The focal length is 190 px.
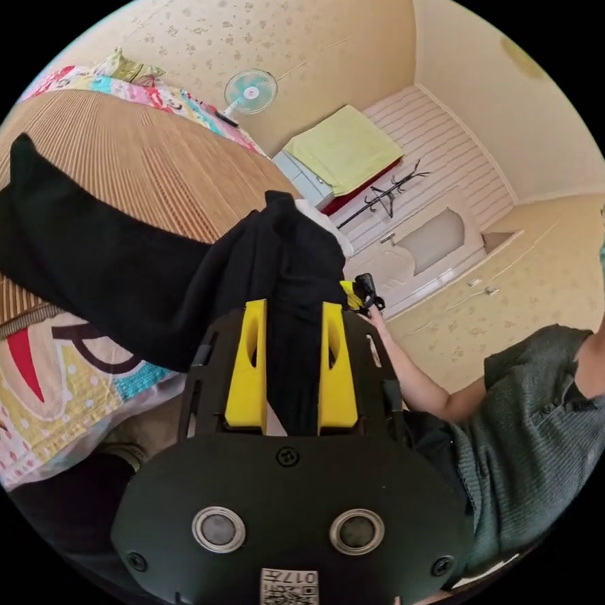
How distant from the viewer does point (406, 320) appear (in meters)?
1.48

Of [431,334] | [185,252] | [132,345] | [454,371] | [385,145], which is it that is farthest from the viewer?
[385,145]

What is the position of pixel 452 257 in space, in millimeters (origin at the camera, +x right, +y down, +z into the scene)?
(1910, -577, 1983)

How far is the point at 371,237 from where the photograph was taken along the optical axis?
90.16 inches

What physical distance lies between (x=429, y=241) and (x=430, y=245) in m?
0.06

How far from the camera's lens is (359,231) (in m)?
2.33

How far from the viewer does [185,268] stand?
8.29 inches

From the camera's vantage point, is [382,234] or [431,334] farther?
[382,234]

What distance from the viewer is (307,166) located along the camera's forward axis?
1.97 m

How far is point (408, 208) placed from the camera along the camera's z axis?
202.0 cm

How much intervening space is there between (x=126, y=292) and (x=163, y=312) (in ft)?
0.14

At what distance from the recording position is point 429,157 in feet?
5.74

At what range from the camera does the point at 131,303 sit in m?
0.14

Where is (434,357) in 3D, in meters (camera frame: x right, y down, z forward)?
(0.704, 0.290, 0.865)

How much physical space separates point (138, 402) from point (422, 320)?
5.131 feet

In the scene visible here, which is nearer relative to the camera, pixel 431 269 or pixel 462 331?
pixel 462 331

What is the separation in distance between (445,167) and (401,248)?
1.33 m

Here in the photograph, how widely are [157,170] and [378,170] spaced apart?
7.636ft

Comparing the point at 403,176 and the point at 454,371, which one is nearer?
the point at 454,371

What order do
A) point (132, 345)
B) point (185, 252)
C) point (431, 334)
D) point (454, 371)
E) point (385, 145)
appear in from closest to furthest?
1. point (132, 345)
2. point (185, 252)
3. point (454, 371)
4. point (431, 334)
5. point (385, 145)

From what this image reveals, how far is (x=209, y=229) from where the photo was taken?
1.039ft

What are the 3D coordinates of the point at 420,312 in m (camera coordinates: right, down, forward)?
(0.975, 0.076, 1.423)

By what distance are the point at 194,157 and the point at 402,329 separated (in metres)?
1.60
